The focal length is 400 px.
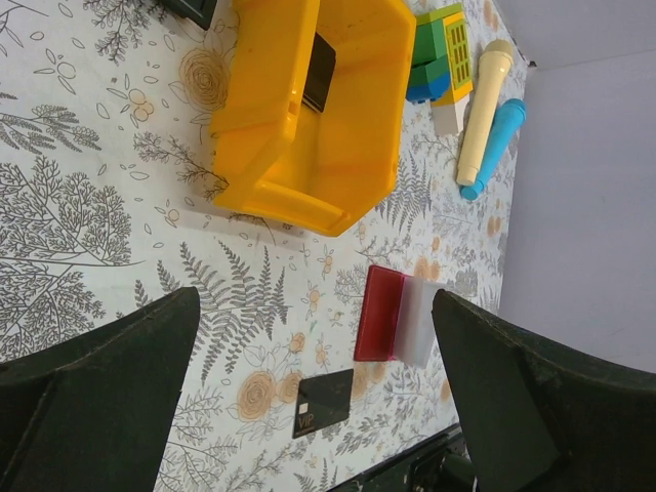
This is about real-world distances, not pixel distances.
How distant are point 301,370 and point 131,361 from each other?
0.914 ft

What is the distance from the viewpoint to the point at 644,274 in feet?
2.339

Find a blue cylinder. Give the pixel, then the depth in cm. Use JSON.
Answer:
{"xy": [494, 147], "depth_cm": 63.2}

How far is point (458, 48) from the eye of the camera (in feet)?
1.594

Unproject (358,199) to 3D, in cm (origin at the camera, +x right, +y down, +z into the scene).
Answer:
(3.0, -3.9, 31.5)

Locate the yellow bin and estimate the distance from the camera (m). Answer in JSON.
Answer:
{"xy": [309, 123], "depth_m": 0.340}

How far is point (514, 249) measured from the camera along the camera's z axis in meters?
0.849

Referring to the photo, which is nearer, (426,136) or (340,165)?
(340,165)

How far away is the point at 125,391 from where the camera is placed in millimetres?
93

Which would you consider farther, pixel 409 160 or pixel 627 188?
pixel 627 188

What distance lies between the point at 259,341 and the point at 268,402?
54 mm

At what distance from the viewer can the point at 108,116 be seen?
22.1cm

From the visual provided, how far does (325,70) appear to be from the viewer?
34.1 centimetres

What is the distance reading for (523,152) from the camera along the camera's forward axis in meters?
0.872

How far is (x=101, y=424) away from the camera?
8.4cm

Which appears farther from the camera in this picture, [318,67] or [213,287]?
[318,67]

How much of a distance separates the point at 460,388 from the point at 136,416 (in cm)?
9.1

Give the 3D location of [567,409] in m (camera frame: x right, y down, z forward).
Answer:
(0.044, 0.028, 0.070)

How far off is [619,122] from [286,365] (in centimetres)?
82.4

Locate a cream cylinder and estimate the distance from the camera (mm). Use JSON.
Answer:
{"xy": [482, 114], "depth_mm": 589}
